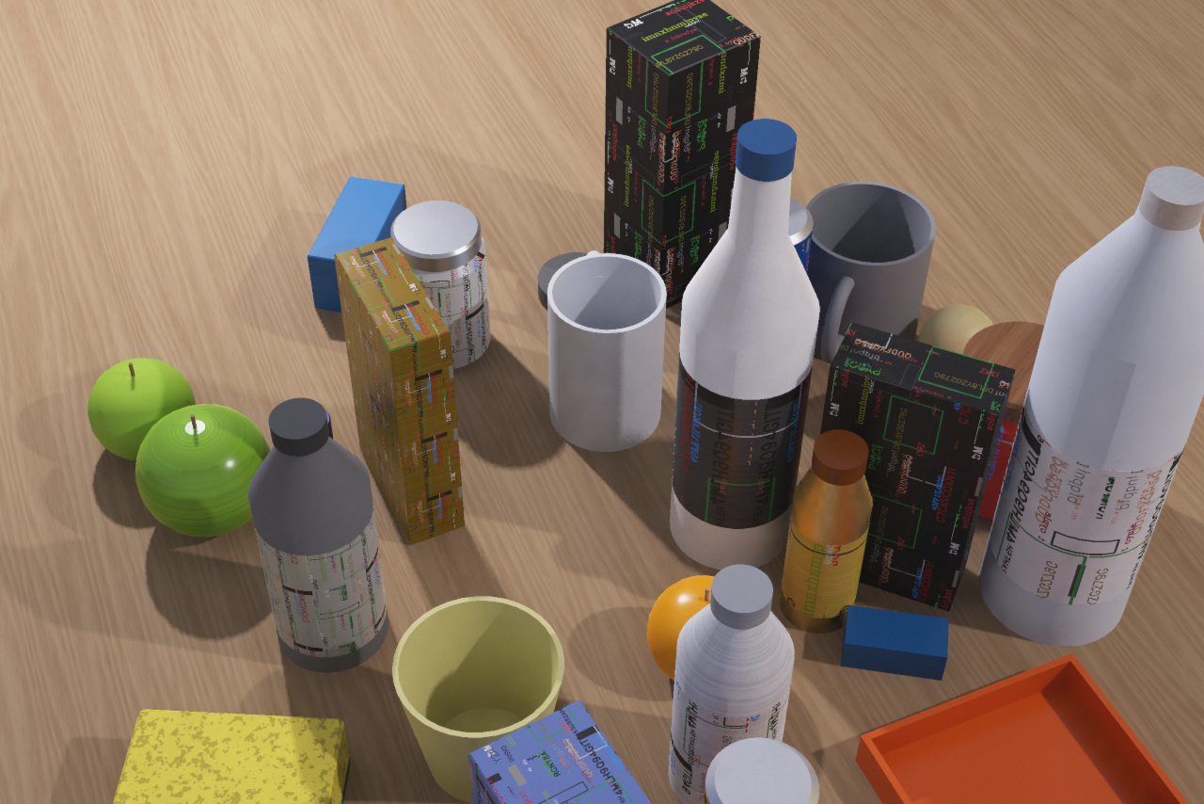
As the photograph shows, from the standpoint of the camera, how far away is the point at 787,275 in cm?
91.0

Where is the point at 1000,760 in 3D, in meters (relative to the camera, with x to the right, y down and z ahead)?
(0.222, 0.200, 0.957)

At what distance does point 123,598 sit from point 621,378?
33.2cm

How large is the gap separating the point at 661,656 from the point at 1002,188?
1.781ft

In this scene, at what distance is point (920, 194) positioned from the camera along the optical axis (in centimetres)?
131.3

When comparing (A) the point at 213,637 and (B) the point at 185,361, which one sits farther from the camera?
(B) the point at 185,361

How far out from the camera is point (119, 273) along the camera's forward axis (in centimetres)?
124.1

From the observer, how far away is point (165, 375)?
108.7 cm

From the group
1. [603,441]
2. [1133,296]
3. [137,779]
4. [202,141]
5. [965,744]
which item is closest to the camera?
[1133,296]

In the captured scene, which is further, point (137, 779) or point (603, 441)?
point (603, 441)

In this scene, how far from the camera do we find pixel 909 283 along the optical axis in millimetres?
1135

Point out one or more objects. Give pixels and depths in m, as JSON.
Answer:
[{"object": "box", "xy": [402, 388], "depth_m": 0.969}]

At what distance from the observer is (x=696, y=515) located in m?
1.029

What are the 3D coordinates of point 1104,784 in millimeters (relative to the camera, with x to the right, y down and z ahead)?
(278, 211, 946)

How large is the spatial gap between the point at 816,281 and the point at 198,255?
0.453m

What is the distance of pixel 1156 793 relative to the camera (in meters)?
0.933

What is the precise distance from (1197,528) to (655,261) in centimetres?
39.7

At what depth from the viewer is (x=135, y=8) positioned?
4.861 feet
